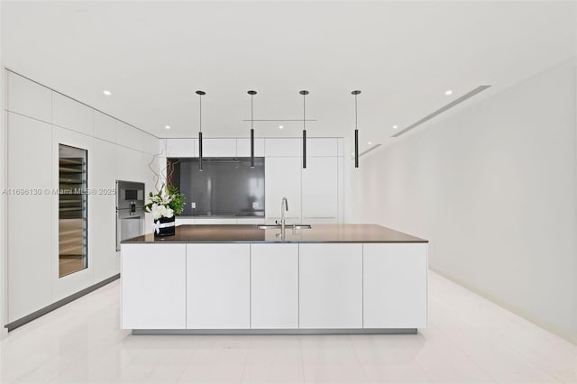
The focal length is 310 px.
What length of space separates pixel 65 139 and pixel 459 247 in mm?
5225

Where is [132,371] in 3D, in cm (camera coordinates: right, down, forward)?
(-113, 130, 222)

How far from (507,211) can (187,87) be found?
374cm

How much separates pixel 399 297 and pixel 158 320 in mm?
2183

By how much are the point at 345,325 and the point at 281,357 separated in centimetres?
68

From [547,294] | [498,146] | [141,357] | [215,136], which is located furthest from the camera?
[215,136]

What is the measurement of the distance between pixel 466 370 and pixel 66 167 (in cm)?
441

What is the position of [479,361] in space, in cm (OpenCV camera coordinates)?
(146, 129, 235)

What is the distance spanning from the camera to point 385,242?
2.78 m

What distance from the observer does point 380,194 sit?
785 centimetres

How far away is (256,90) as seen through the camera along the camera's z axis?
335 cm

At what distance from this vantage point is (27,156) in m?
3.03

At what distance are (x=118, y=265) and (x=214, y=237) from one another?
2595 mm

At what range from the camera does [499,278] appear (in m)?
3.50

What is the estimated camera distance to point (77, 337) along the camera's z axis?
2.75 m

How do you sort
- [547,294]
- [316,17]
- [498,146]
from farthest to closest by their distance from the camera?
[498,146]
[547,294]
[316,17]

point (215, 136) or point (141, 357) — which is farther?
point (215, 136)

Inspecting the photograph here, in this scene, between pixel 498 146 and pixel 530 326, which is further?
pixel 498 146

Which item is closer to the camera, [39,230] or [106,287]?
[39,230]

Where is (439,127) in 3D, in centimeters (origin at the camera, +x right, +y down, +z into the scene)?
(236, -101, 480)

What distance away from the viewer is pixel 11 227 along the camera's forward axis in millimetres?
2842

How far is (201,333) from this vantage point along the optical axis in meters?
2.79

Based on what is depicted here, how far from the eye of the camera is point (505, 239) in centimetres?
342
